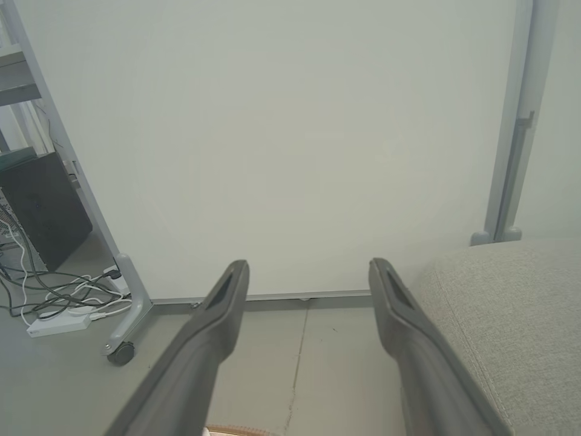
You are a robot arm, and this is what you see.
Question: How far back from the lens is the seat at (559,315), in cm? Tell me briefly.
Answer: Somewhere near 27.5 cm.

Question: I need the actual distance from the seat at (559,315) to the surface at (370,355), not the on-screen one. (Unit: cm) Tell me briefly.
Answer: ~48.8 cm

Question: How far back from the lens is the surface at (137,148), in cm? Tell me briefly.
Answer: Its depth is about 71.9 cm.

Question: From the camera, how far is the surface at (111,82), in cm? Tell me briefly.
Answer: Estimated at 66.5 cm.

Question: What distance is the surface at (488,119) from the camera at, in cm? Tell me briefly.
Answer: 60.6 cm or so.

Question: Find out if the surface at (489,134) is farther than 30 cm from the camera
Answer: Yes

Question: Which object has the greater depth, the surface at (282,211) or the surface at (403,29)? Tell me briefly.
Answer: I think the surface at (282,211).

